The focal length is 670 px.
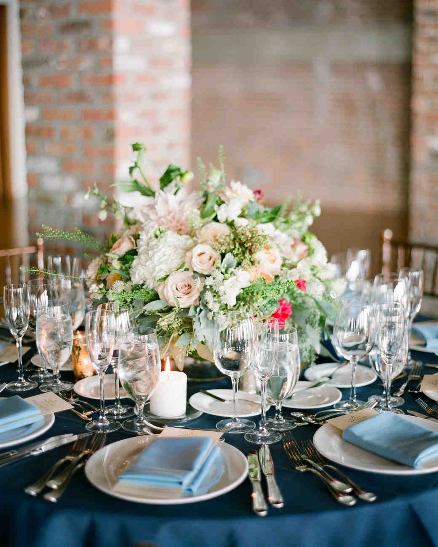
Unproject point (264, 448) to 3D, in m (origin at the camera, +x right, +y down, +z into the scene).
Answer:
(0.10, 0.37, 1.42)

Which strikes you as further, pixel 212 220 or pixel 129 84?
pixel 129 84

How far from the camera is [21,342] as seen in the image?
1.93m

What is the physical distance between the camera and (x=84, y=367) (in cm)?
184

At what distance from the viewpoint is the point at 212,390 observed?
5.79 feet

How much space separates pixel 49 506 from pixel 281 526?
412 millimetres

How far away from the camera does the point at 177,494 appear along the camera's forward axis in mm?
1207

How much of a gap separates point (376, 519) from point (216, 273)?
27.7 inches

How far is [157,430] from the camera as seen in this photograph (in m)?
1.51

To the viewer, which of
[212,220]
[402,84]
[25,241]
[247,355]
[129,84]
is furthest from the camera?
[402,84]

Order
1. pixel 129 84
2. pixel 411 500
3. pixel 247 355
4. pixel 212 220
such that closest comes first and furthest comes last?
pixel 411 500, pixel 247 355, pixel 212 220, pixel 129 84

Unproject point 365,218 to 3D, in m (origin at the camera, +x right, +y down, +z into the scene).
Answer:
(1.80, -0.67, 8.25)

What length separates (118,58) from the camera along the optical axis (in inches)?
135

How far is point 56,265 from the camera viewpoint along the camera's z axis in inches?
95.2

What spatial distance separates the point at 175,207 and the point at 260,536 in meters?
1.00

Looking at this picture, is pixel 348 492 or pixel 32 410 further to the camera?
pixel 32 410

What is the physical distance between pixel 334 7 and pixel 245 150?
83.0 inches

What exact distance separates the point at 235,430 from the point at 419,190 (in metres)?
4.80

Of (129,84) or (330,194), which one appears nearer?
(129,84)

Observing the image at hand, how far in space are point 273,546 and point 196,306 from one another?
2.28 ft

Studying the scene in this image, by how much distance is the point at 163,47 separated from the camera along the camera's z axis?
12.1 ft

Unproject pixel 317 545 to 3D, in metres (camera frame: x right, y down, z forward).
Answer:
(0.17, 0.48, 1.18)

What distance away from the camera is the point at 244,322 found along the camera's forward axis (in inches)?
59.4
